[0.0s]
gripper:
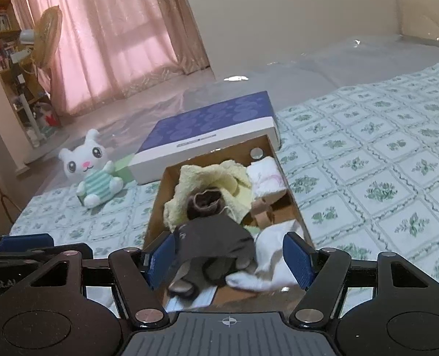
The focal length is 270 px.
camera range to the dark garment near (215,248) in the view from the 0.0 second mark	331 mm
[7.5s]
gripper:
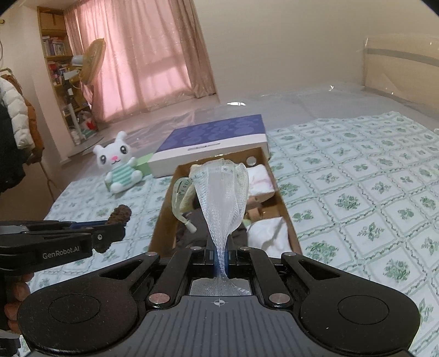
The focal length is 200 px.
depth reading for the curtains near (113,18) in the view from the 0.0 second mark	1769 mm
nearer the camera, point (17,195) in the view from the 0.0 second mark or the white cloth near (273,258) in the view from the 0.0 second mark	The white cloth near (273,258) in the view from the 0.0 second mark
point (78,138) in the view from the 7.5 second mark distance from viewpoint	1625 mm
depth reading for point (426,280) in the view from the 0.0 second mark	61 mm
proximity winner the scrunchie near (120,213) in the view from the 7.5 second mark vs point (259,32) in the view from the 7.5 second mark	The scrunchie near (120,213) in the view from the 7.5 second mark
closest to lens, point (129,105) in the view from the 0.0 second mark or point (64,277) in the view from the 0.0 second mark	Point (64,277) in the view from the 0.0 second mark
